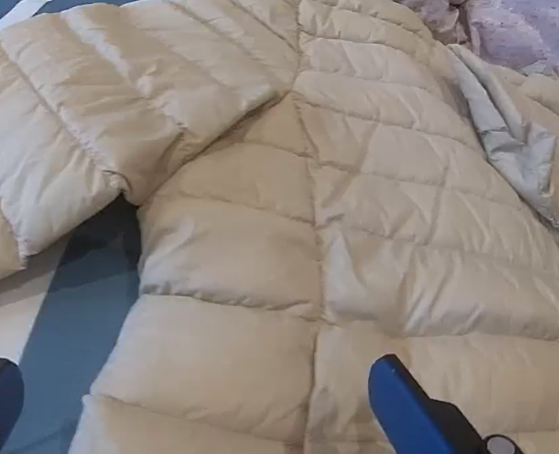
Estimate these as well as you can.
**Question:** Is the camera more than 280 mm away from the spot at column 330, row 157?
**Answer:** no

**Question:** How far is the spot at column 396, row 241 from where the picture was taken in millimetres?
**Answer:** 188 mm

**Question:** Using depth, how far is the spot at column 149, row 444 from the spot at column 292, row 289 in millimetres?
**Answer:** 77 mm

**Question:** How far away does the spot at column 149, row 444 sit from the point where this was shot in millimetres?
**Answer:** 109 mm

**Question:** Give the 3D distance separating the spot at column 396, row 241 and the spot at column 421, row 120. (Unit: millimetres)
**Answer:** 107 mm

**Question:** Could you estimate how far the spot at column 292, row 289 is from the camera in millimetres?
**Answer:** 157 mm

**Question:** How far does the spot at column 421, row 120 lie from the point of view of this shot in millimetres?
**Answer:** 253 mm

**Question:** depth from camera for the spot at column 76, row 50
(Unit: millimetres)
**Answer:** 197 mm

